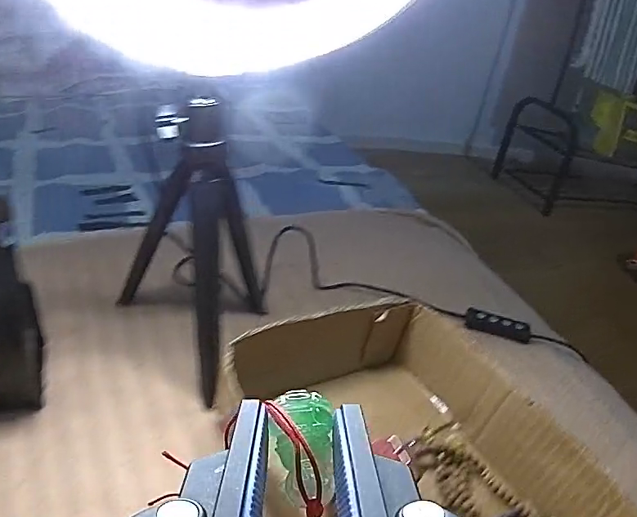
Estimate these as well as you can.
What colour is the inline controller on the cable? The controller on the cable is black.
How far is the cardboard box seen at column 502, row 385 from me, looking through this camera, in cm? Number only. 32.3
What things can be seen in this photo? A lit ring light on a tripod, an open box, a green item between gripper jaws, some rope, a cable with a controller, and a metal rack.
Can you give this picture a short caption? Gripper at work under a bright light
